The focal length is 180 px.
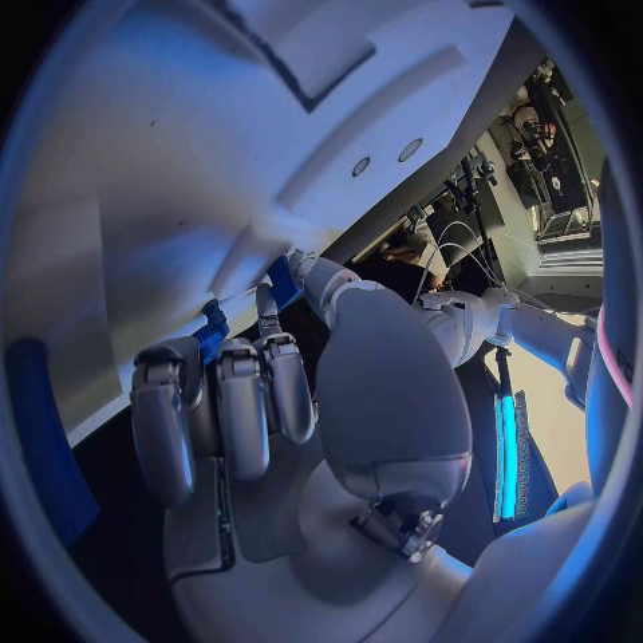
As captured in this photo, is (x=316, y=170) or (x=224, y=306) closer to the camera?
(x=316, y=170)

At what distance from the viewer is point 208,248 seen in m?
0.074

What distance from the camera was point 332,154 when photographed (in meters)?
0.069

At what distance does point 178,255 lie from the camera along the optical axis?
0.202ft

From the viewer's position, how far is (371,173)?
102mm

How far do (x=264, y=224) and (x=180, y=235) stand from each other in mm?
44

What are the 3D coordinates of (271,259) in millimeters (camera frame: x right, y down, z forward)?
(-32, -35, 122)

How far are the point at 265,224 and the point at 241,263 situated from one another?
2.3 cm

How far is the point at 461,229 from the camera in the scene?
0.986 metres

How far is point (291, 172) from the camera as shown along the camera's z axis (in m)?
0.070

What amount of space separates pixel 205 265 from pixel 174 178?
2.02 inches

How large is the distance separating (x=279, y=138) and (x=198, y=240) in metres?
0.047

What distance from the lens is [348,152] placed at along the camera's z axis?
0.070 meters

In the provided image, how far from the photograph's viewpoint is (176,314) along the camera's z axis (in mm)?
96

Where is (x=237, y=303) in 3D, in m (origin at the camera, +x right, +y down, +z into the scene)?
(-0.081, -0.015, 0.175)

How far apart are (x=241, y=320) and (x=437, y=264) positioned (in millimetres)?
1845

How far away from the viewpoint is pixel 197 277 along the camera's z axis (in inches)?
3.37

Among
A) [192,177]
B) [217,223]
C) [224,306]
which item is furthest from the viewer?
[224,306]

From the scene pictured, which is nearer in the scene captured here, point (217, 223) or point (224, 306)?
point (217, 223)

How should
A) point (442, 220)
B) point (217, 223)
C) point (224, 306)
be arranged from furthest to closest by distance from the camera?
point (442, 220), point (224, 306), point (217, 223)

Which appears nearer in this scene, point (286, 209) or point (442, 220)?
point (286, 209)

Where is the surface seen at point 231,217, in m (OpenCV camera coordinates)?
(-0.037, -0.036, 0.070)

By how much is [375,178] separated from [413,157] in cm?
4.2
